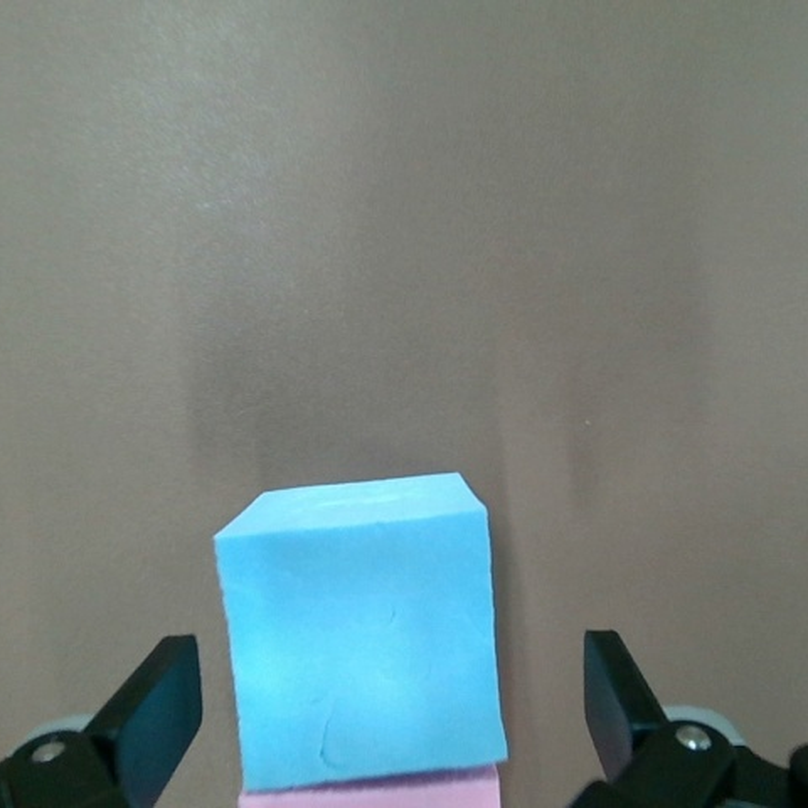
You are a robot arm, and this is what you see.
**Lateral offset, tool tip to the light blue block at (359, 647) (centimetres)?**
Left: 0.6 cm

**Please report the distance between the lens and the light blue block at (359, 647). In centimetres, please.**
14.3 cm

